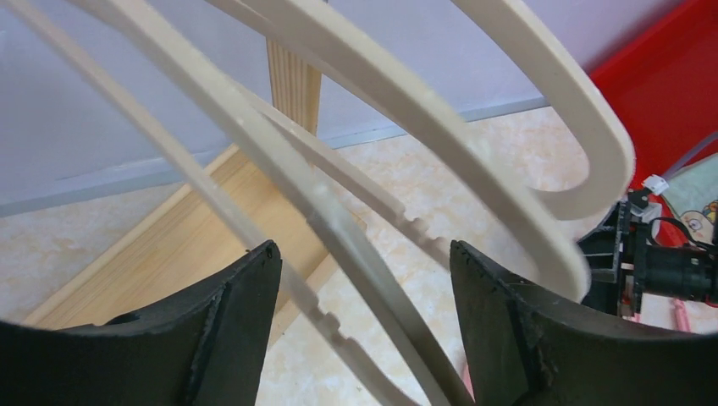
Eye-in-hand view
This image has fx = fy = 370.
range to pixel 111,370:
5 centimetres
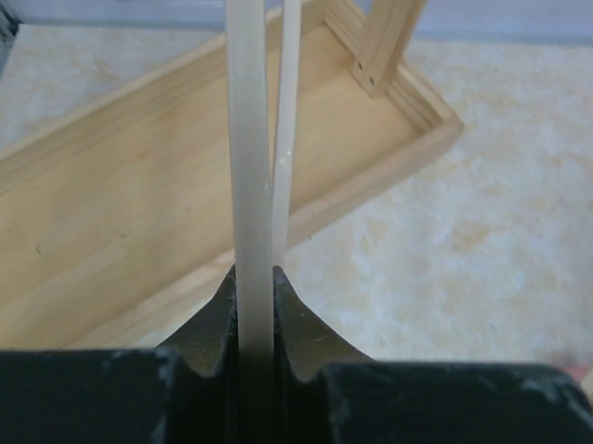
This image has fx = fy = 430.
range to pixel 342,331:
41 centimetres
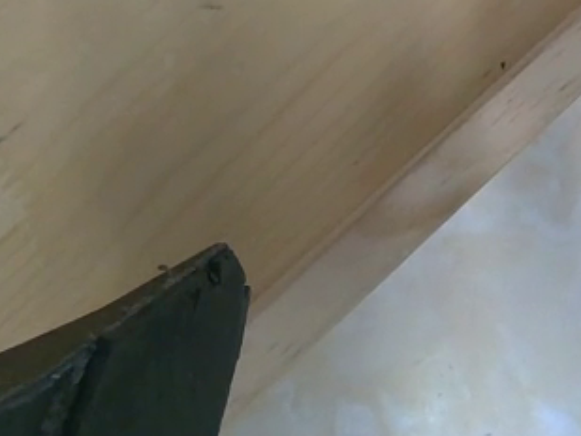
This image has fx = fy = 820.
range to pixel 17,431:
9 centimetres
